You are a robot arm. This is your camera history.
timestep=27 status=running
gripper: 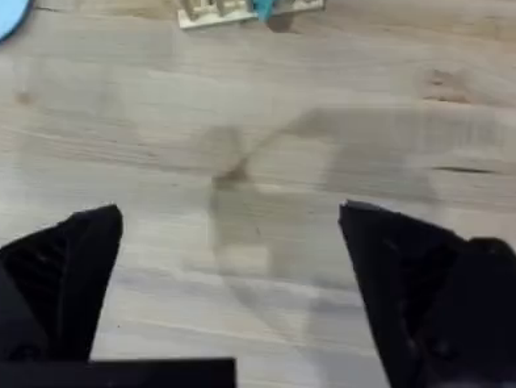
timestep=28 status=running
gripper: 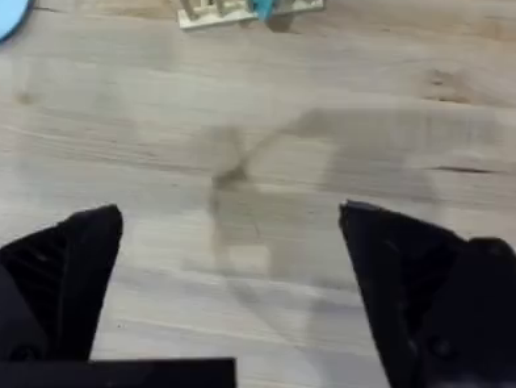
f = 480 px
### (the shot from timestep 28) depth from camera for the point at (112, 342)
45.7 centimetres

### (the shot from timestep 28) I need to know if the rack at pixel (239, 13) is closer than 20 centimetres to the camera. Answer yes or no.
no

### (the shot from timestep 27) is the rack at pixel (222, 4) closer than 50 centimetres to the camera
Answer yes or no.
yes

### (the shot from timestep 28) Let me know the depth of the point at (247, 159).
43.9 centimetres

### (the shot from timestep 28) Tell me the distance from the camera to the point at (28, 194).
44.5 centimetres

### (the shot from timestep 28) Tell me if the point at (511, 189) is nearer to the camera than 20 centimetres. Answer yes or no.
no

